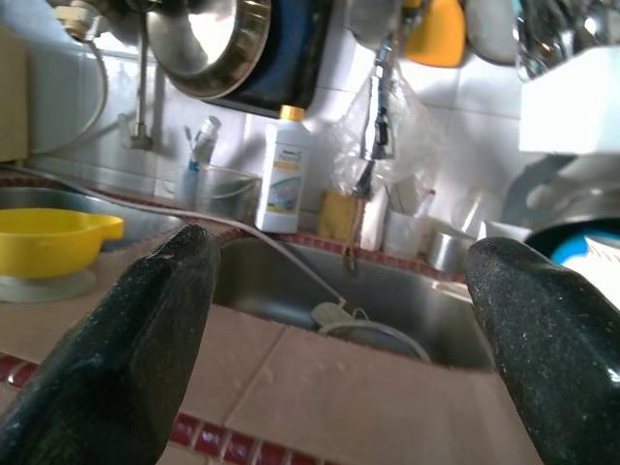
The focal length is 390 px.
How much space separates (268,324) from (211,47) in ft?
1.69

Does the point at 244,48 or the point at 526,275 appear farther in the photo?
the point at 244,48

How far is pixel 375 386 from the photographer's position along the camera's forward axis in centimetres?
31.5

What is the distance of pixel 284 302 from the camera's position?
28.67 inches

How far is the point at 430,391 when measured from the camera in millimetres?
320

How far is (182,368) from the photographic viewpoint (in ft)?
0.25

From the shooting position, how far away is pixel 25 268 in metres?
0.34

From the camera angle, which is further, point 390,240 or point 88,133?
point 88,133

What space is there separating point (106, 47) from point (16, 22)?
222 mm

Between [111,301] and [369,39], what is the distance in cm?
69.8

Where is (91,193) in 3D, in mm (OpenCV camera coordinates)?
(-449, -61, 786)

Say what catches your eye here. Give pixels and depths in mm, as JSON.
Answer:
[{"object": "pan", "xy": [209, 45], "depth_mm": 678}]

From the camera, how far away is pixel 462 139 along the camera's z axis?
2.324 ft

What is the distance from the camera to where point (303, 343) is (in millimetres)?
361

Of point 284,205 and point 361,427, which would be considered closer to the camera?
point 361,427

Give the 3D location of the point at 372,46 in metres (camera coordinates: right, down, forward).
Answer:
(0.104, -0.308, 0.680)

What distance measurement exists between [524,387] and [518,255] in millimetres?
27

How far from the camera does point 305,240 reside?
2.376 ft
